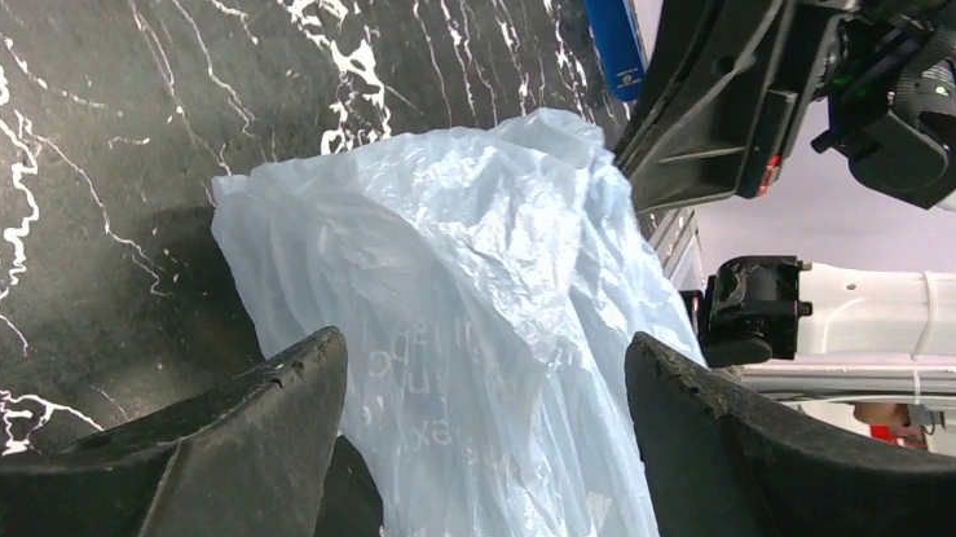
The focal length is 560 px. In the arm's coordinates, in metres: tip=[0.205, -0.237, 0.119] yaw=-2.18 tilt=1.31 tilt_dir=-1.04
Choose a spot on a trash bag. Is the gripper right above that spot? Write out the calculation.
Trash bag: at (448, 242)
Going straight down, the gripper lands at: (419, 343)
Error right in the picture ≈ -0.005 m (measured in the arm's xy plane; from this camera angle, the point appears right of the landing spot)
Error up in the picture ≈ 0.027 m
Picture right, in the arm's axes = (cos(yaw), sin(yaw)) = (cos(-2.18), sin(-2.18)) = (-0.572, -0.820)
Picture up, in the arm's axes = (-sin(yaw), cos(yaw)) = (0.820, -0.572)
Move = error right × picture right + error up × picture up = -0.005 × (-0.572, -0.820) + 0.027 × (0.820, -0.572) = (0.025, -0.011) m
New position = tip + move = (0.205, -0.237) + (0.025, -0.011) = (0.230, -0.248) m
Distance to move = √(0.025² + (-0.011)²) = 0.027 m
Lined up (within 0.02 m)? 0.027 ≥ 0.02, so no
